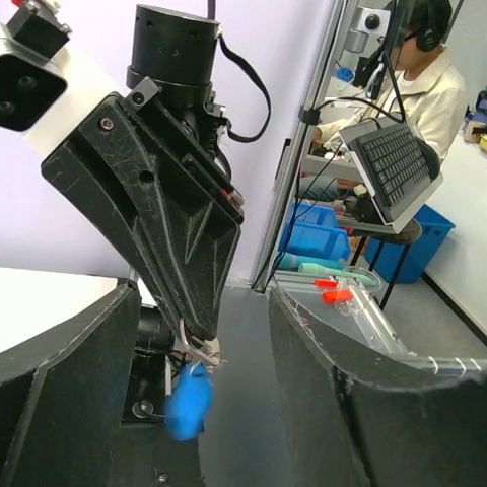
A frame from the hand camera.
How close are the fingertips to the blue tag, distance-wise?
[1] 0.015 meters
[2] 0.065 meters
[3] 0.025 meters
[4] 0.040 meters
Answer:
2
